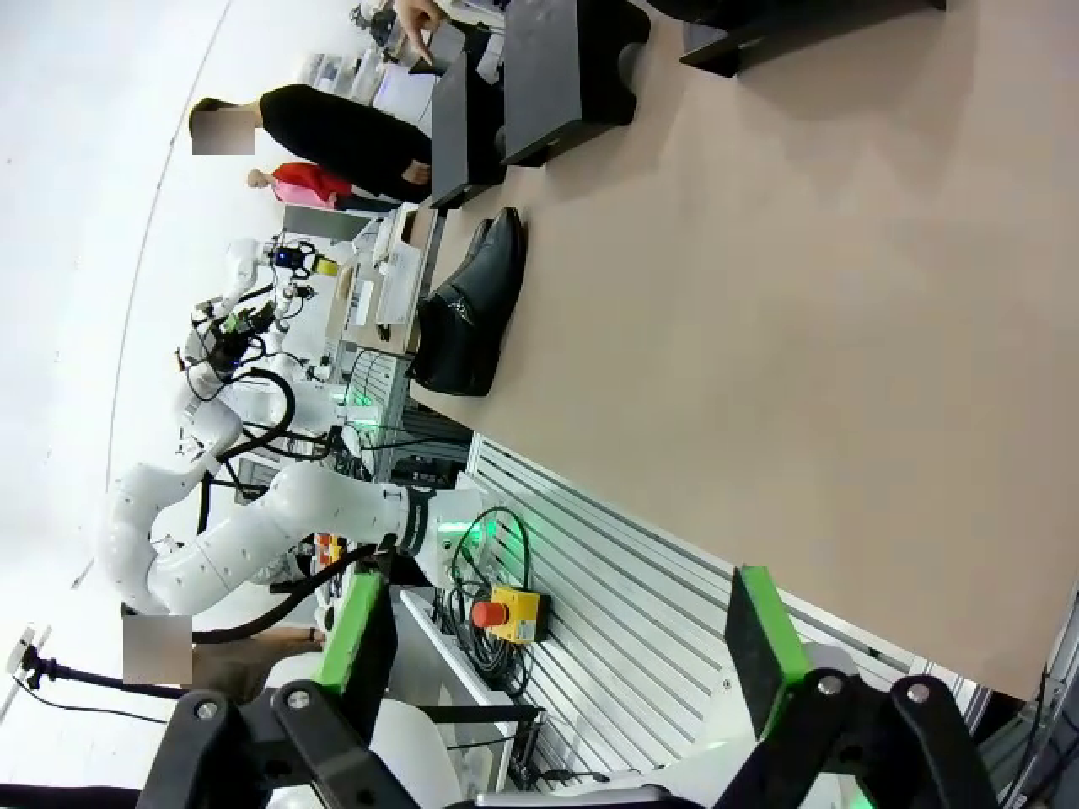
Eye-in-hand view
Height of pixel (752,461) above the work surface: 0.0 cm.
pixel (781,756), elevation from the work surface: 23.5 cm.
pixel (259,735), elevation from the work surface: 30.8 cm.
